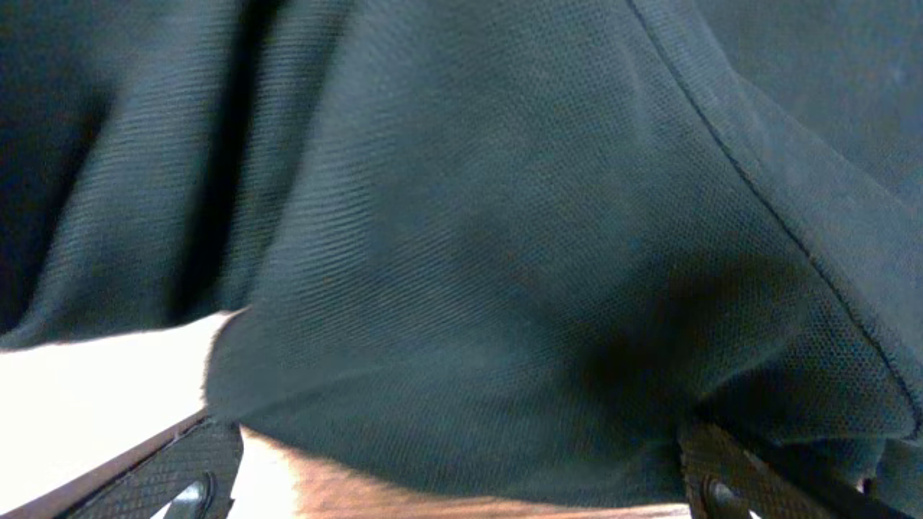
1. Is the dark fabric at x=655, y=274 right of the gripper or left of it?
right
2. How much further along its pointing direction must the tool tip go to reach the level of the dark fabric at x=655, y=274 in centimeters?
1.0
